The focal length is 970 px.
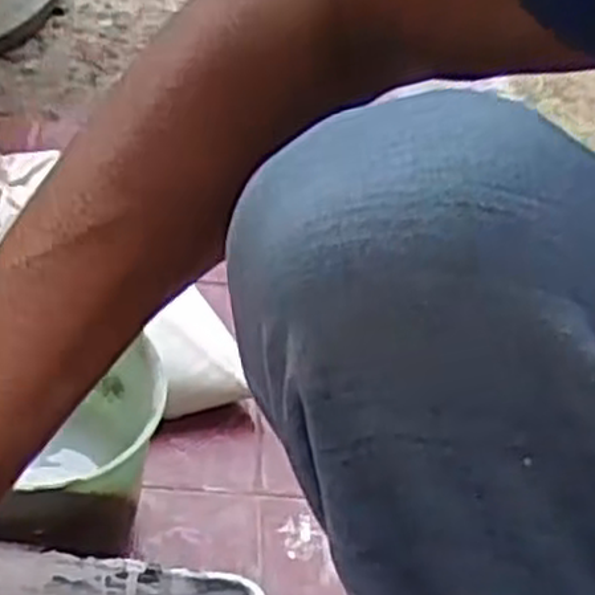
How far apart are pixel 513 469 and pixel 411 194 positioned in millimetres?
70

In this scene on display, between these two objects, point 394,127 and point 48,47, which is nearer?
point 394,127

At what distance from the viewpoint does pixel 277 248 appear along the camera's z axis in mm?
239

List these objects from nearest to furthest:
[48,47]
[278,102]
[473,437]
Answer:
1. [473,437]
2. [278,102]
3. [48,47]

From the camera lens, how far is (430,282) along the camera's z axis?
0.724ft

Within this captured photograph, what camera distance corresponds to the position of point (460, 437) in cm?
23.1

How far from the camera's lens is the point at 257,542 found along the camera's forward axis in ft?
1.988

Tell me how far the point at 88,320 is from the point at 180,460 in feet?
1.236

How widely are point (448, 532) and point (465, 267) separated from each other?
71mm

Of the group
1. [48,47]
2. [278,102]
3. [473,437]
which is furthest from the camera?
[48,47]

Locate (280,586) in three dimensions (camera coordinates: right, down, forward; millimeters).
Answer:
(-10, 178, 584)

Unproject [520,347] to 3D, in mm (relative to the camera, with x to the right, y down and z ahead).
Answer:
(50, 12, 225)

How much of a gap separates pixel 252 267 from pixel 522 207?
0.218 feet

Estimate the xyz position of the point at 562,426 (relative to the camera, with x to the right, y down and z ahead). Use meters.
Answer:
(0.061, 0.030, 0.229)

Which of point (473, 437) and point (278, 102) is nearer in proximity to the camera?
point (473, 437)

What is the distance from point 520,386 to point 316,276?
0.053 meters

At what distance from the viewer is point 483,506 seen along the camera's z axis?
240mm

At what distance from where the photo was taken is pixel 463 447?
0.232 m

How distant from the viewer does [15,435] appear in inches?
10.24

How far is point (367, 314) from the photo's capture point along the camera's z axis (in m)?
0.221

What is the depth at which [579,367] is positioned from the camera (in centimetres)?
22.7
